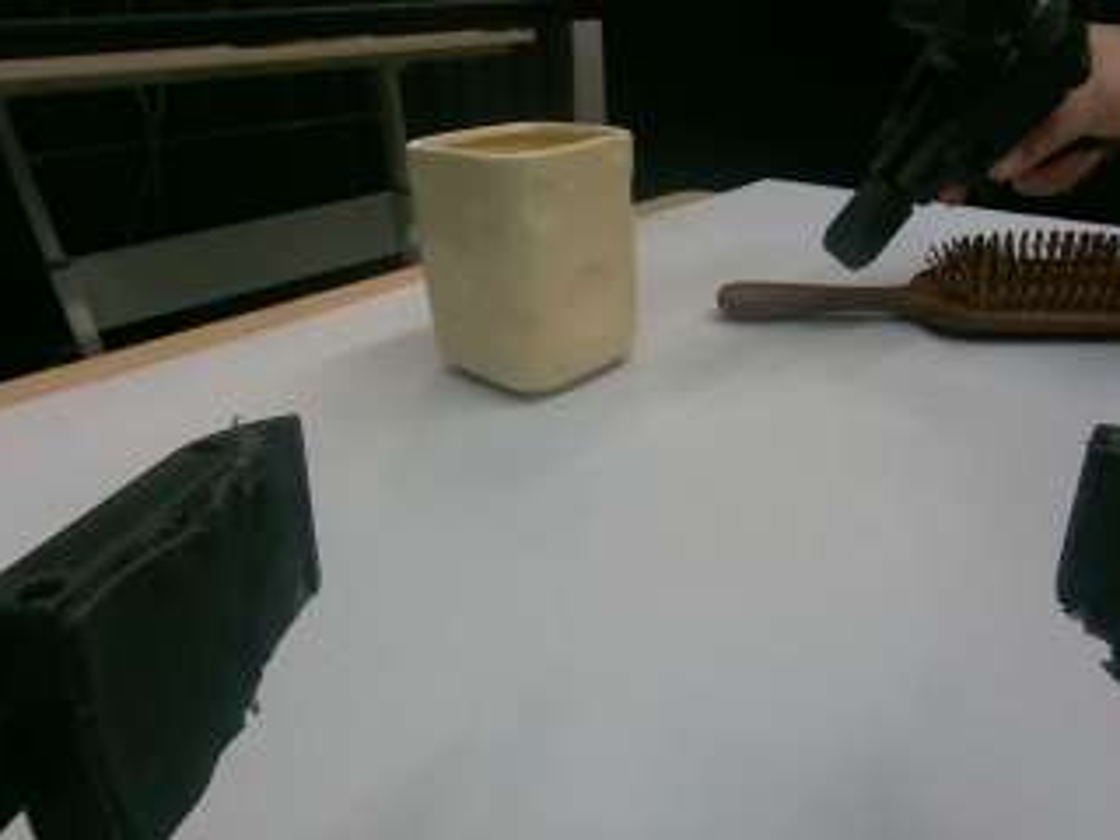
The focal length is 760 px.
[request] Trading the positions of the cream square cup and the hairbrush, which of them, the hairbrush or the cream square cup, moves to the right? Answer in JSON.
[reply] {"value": "the cream square cup"}
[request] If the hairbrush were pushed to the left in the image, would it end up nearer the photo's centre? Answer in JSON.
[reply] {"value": "yes"}
